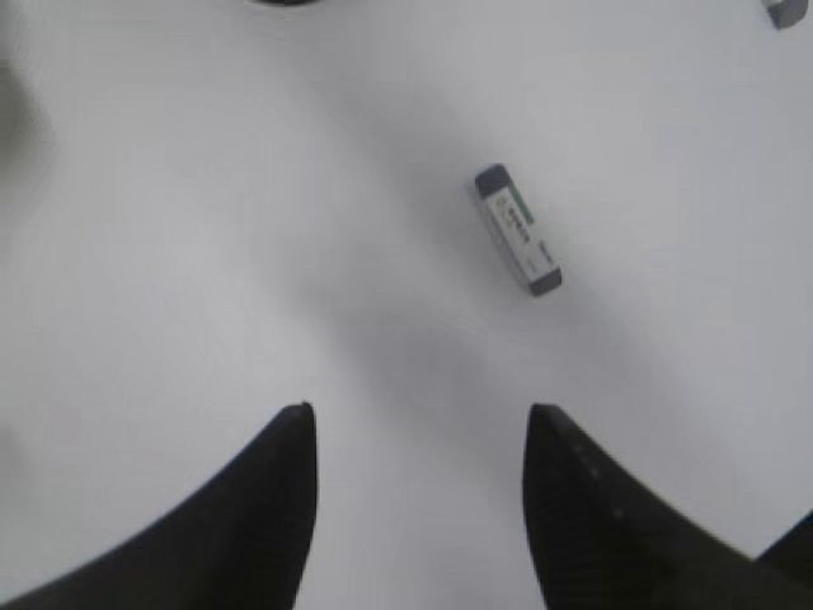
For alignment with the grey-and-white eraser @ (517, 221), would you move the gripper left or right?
Should be right.
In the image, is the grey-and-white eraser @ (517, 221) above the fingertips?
Yes.
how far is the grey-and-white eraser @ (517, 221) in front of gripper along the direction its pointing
17.5 centimetres forward.
